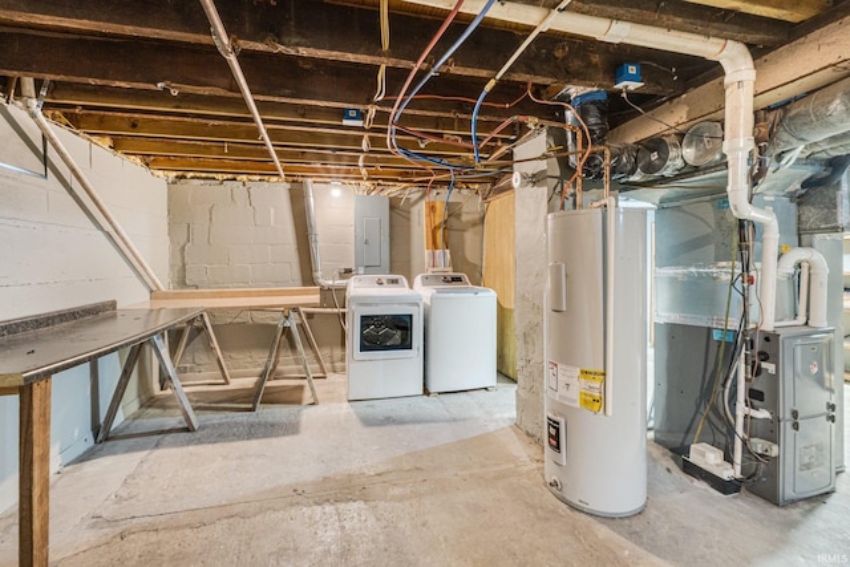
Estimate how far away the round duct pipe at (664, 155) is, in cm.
205.3
